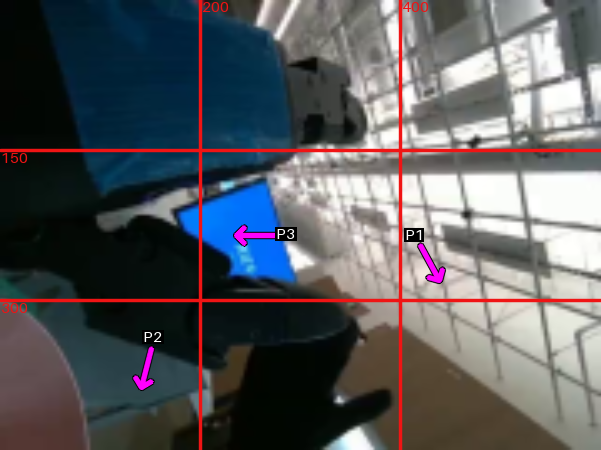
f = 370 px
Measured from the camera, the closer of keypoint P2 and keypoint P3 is keypoint P2.
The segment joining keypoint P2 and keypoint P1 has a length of 3.70 meters.
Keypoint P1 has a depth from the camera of 4.17 meters.
